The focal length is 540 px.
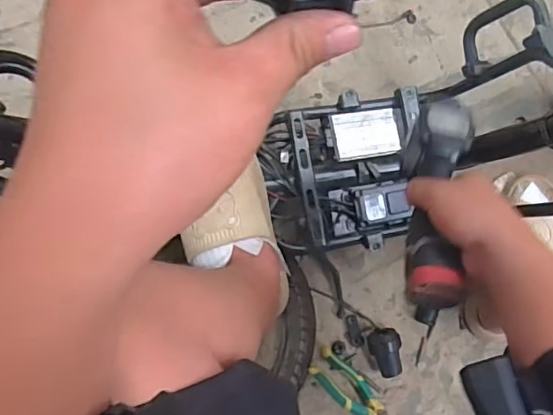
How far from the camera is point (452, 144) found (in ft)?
1.586

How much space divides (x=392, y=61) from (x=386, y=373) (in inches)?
20.78

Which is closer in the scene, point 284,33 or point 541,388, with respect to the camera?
point 284,33

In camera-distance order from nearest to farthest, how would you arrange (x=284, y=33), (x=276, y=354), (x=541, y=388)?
(x=284, y=33), (x=541, y=388), (x=276, y=354)

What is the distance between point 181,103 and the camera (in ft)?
0.588

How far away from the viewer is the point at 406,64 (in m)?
0.921

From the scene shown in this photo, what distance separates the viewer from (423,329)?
2.843 feet

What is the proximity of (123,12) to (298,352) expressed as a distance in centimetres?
69.1

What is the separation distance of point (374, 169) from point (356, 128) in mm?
67

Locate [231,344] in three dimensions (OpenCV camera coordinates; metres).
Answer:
(-0.030, 0.102, 0.415)

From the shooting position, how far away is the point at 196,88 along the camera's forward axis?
0.588 feet

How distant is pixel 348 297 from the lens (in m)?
0.875

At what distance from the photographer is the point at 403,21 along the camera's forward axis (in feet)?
3.050

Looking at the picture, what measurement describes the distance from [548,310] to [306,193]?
1.561 ft

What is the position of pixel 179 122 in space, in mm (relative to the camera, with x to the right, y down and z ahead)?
(-29, -27, 180)

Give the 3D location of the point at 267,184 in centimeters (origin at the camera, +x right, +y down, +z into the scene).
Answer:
(-0.7, -3.4, 78.0)

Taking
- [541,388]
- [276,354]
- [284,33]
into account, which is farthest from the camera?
[276,354]

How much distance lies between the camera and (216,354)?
14.90 inches

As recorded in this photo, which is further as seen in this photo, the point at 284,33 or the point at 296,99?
the point at 296,99

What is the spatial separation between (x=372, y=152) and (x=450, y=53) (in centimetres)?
26.9

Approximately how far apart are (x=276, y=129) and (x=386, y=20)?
11.66 inches

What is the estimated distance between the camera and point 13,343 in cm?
19.4
